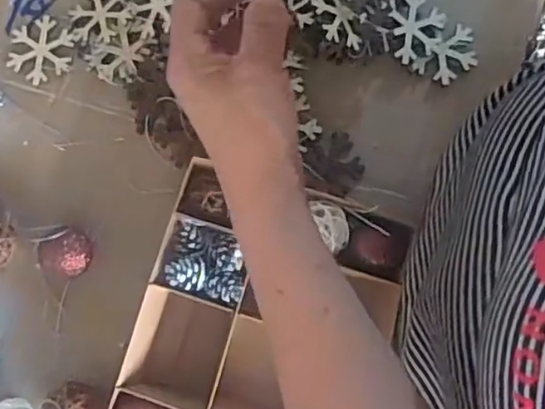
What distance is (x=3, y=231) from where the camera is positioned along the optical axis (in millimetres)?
414

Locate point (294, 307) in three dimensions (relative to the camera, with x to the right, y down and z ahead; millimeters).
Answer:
(9, 45, 276)

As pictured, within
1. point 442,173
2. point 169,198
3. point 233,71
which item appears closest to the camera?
point 233,71

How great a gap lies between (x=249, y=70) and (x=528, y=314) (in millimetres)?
154

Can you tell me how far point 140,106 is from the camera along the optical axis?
1.501ft

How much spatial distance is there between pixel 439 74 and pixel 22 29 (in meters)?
0.33

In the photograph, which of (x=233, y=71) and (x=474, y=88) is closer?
(x=233, y=71)

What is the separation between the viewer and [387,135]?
18.52 inches

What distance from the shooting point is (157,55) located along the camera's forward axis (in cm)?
46.0

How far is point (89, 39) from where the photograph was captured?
1.488ft

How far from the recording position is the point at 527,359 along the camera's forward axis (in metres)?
0.21

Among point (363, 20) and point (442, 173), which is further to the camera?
point (363, 20)

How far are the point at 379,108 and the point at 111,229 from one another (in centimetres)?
22.3

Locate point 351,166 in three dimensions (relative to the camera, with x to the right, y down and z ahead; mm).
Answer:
(58, -29, 464)

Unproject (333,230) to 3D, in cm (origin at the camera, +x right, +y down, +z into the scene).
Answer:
(4.1, 1.7, 42.1)

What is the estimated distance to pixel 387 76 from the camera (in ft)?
1.55

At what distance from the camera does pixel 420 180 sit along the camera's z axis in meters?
0.47

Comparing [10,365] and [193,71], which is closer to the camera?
[193,71]

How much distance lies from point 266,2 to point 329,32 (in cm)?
14.7

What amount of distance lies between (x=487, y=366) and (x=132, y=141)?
30.4 cm

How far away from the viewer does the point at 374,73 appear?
18.53 inches

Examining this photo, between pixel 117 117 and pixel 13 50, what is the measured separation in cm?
9.9

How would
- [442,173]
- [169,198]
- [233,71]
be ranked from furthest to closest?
[169,198], [442,173], [233,71]
